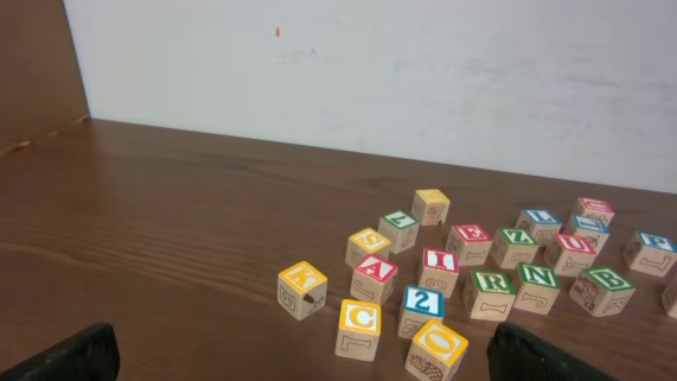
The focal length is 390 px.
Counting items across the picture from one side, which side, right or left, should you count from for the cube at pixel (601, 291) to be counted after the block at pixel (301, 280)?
Left.

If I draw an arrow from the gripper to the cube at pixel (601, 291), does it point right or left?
Right.

